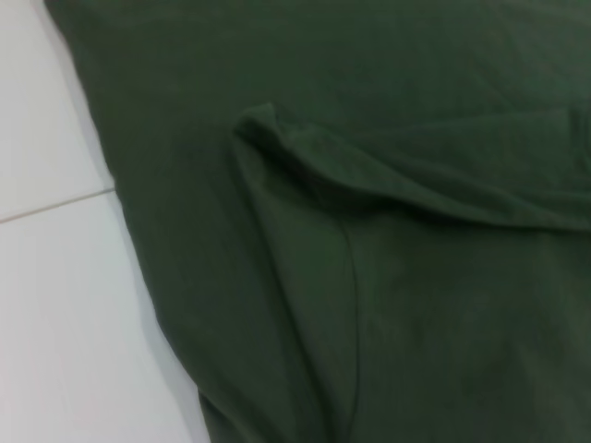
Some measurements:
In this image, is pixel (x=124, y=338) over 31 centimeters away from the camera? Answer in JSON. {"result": false}
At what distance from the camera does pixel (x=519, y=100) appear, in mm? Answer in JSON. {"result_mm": 320}
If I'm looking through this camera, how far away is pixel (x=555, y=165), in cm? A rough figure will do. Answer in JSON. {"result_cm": 30}
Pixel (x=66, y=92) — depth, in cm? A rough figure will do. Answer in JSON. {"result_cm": 31}
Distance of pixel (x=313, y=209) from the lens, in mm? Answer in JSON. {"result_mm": 275}
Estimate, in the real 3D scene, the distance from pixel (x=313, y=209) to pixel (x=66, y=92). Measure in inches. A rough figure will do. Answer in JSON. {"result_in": 6}
